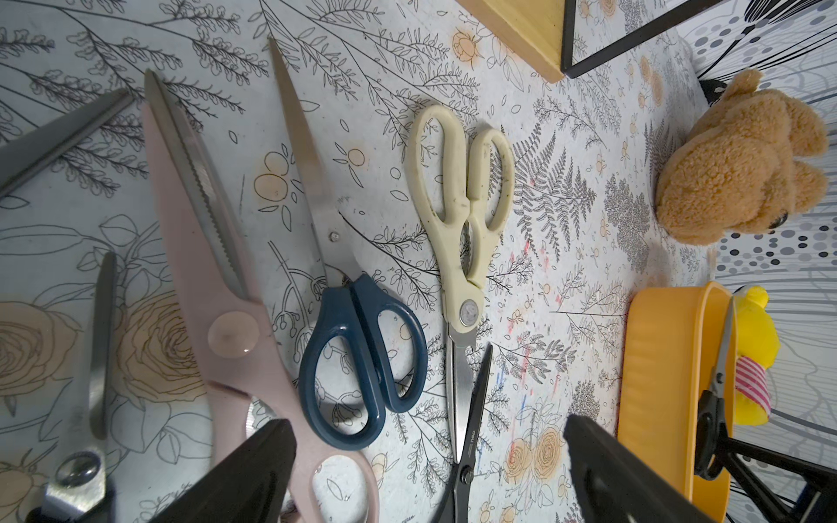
- remaining TCP advance to the cloth at (382, 59)? Use mm. Answer in JSON.
- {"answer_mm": 120}
- Estimate the sideways and vertical offset of the plush at (733, 182) from the gripper's line of sight. Use mm. Answer in JSON. Positive means right and down.
- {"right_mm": 320, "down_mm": -21}
- What distance separates the pink scissors at (216, 286) from the camera? Use mm. Answer in JSON.
- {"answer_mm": 107}
- Is it an upward or downward move in the gripper's image to point at the pink scissors at (216, 286)? Answer in JSON.
- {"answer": "up"}
